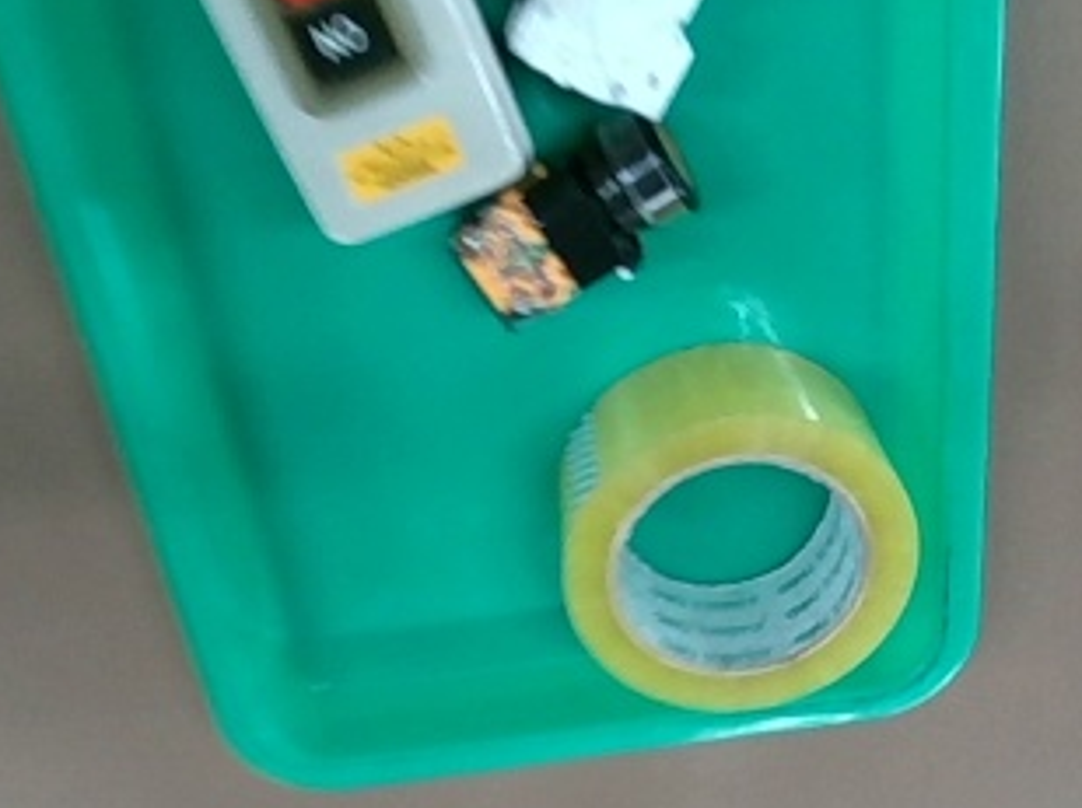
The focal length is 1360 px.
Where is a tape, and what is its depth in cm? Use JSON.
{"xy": [775, 634], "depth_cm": 45.1}
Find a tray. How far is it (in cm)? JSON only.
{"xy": [341, 442], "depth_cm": 44.2}
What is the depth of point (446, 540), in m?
0.47
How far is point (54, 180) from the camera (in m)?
0.37
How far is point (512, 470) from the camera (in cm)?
45.2
